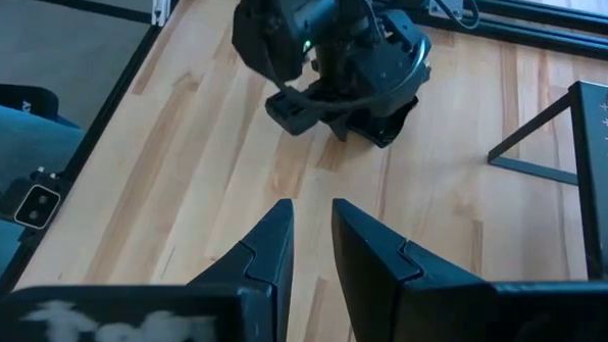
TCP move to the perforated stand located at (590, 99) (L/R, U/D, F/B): Right: 248 millimetres, up: 6 millimetres and forward: 187 millimetres.
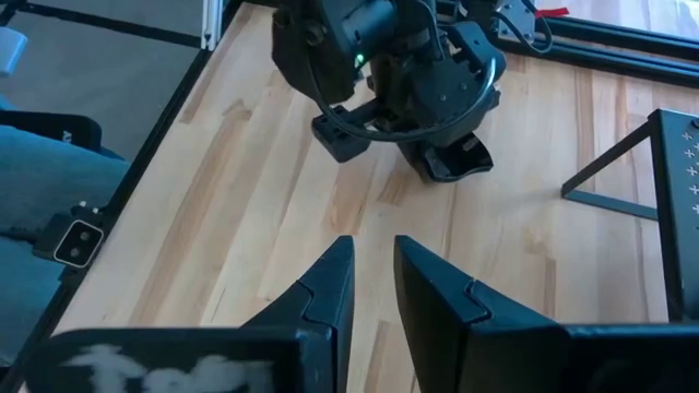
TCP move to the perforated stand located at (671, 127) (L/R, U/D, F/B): Right: 248 millimetres, up: 7 millimetres and forward: 188 millimetres.
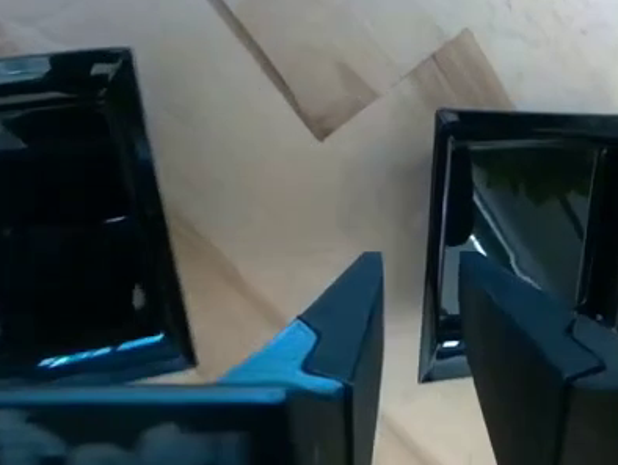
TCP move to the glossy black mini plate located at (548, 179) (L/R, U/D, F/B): Right: 30 millimetres, up: 14 millimetres and forward: 23 millimetres.
